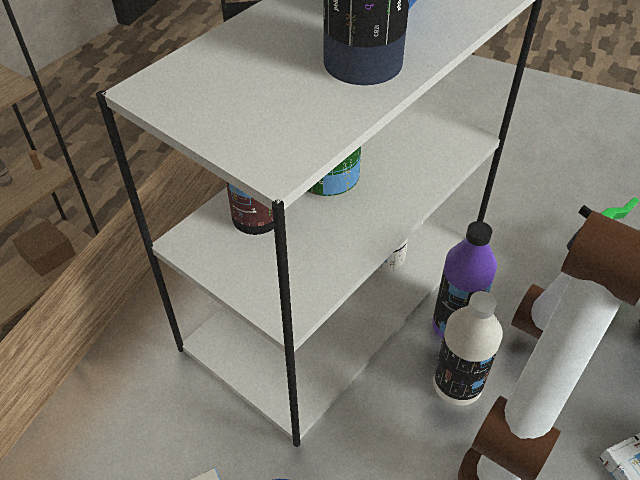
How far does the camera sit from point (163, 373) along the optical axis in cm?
90.8

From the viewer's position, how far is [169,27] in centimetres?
298.3

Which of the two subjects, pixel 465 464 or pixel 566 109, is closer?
pixel 465 464

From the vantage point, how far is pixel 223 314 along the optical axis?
957 mm

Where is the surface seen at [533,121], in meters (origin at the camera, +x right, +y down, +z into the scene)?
(0.411, -0.228, 1.260)

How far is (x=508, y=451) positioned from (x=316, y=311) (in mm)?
246

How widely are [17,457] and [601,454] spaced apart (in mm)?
740

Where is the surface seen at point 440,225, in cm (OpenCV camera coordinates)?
(19.7, -2.4, 106.9)

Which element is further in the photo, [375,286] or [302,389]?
[375,286]

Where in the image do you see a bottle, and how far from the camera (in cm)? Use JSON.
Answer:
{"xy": [465, 273], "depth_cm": 82.6}

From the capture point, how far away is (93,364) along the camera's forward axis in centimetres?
91.8

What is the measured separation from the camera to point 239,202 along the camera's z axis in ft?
2.412

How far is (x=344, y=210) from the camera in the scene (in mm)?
797

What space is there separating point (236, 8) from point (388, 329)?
137.4 centimetres

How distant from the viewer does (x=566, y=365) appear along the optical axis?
0.635 m

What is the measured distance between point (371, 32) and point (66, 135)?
218.7 centimetres

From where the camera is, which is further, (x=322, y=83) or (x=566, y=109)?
(x=566, y=109)

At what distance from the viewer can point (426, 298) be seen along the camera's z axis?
3.237ft
